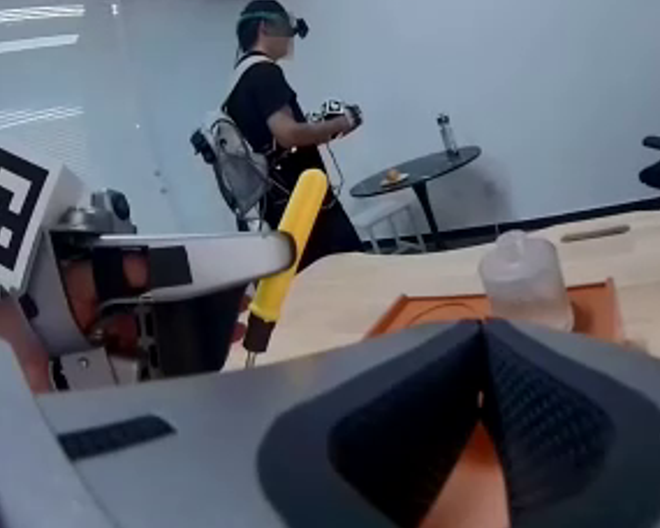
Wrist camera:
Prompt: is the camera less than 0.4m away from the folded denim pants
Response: I can't spot any folded denim pants.

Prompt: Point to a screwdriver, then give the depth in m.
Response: (290, 223), 0.2m

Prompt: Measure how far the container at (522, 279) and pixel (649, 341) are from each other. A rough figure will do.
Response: I get 0.2m.

